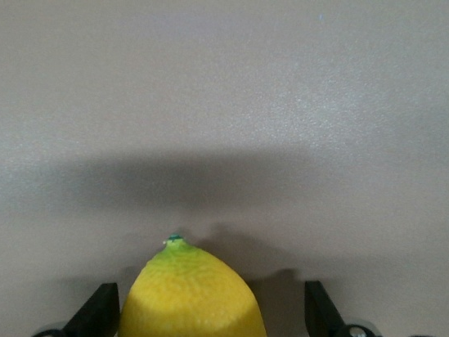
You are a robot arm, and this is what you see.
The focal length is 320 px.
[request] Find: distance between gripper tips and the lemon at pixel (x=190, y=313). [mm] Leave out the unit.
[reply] 48
